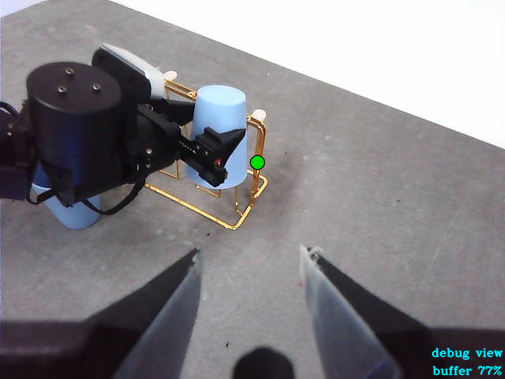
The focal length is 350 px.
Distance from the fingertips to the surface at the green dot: 38cm.
